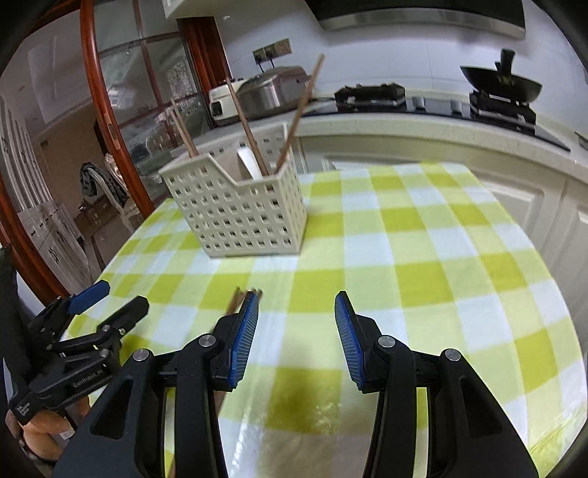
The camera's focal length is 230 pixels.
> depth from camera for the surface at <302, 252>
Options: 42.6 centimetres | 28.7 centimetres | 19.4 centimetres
28.7 centimetres
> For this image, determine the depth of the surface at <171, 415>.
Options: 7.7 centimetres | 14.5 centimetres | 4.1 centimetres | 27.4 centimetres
14.5 centimetres
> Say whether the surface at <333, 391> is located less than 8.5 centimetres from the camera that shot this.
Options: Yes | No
No
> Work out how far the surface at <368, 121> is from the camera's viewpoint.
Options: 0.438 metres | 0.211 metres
0.438 metres
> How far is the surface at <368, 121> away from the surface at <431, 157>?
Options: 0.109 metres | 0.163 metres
0.163 metres
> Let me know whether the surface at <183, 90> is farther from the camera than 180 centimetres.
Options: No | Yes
No
